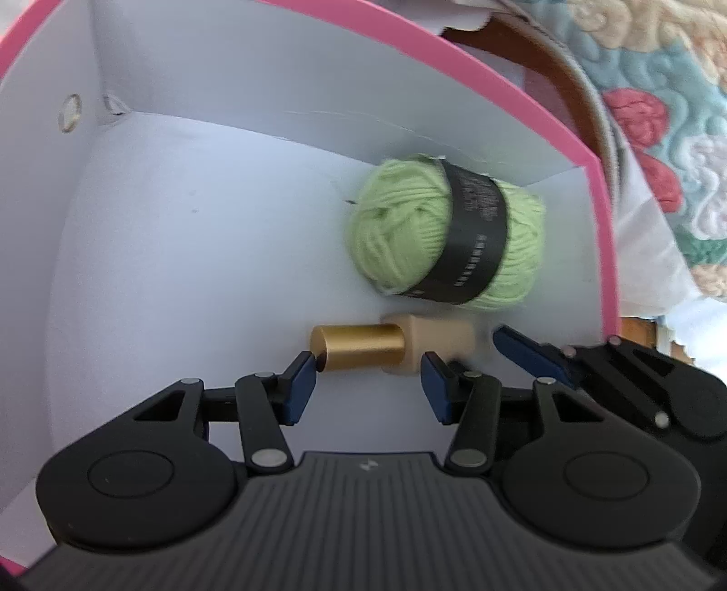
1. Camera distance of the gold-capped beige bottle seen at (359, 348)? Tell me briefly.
6.2 inches.
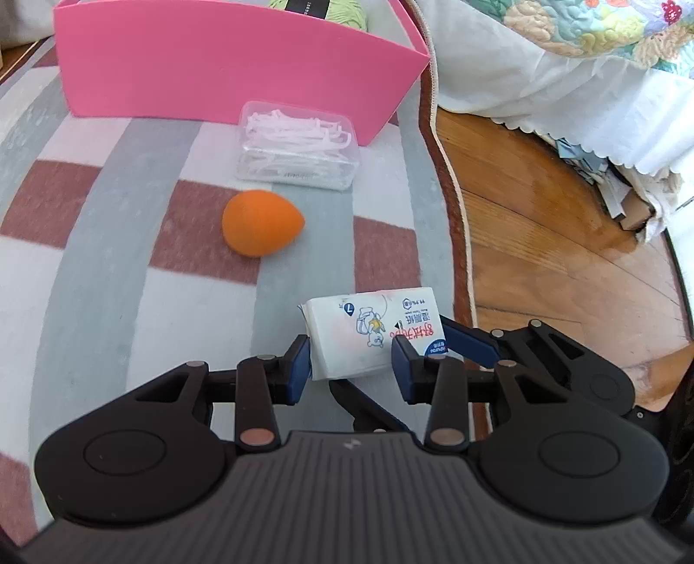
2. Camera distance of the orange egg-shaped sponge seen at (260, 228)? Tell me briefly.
6.8 inches.
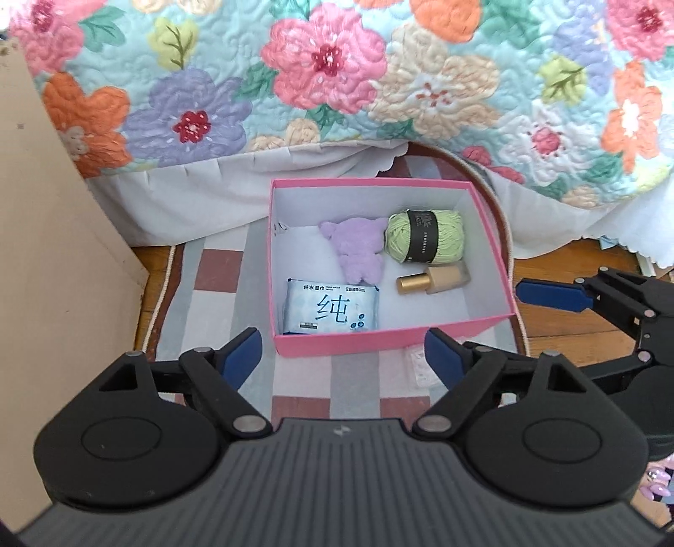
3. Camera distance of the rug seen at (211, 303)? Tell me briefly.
16.0 inches.
